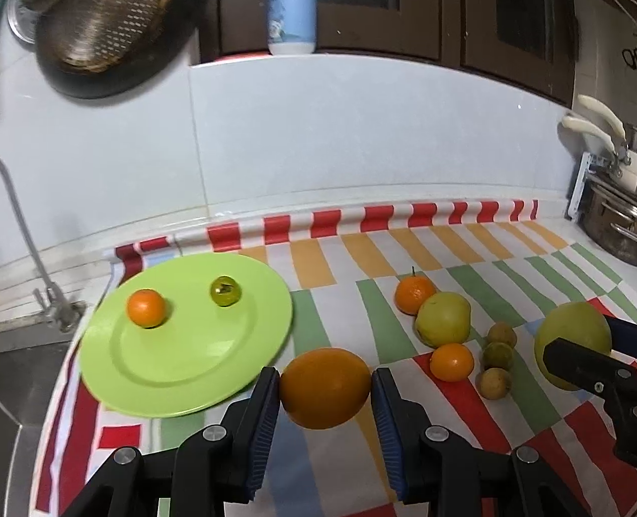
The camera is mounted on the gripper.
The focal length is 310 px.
Operator: distance camera the striped cloth at <309, 479>
1: 7.4 cm 2: 15.5 cm 3: 32.4 cm
Robot: 2
Operator: How far is the little green fruit at <226, 291> located from the big orange at <325, 387>?
1: 41.4 cm 2: 20.8 cm
Robot: 2
Operator: Camera-wise, the yellow-green apple at <443, 319> or the little green fruit at <226, 291>, which is closer?
1: the yellow-green apple 2: the little green fruit
Robot: 1
Operator: How far apart are the green plate at <178, 358> and the striped cloth at <309, 479> in real space, point to point?
1: 33.4 cm 2: 22.5 cm 3: 15.2 cm
Robot: 3
Operator: The spot at <420, 148> is how far from the camera?
1: 41.1 cm 2: 70.3 cm
Robot: 1
